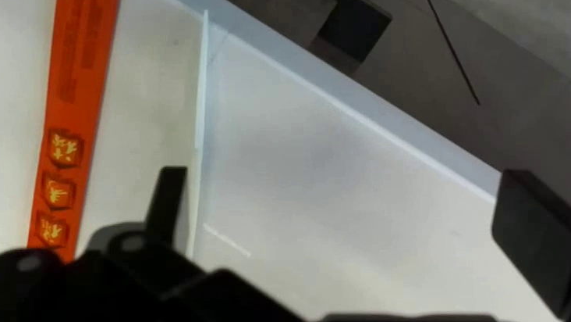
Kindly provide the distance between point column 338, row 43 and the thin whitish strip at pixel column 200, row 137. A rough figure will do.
roughly 15 cm

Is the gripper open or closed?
The gripper is open, with its two dark fingers held wide apart.

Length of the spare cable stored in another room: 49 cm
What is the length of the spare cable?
The spare cable is 49 cm long.

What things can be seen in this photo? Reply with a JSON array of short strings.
["long red packet with gold markings", "white surface with a thin upright divider", "black gripper fingers", "grey floor", "dark square patch"]

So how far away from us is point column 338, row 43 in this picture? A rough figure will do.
Roughly 39 cm from the viewpoint.

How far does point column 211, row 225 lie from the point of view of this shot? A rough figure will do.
It's 30 cm away.

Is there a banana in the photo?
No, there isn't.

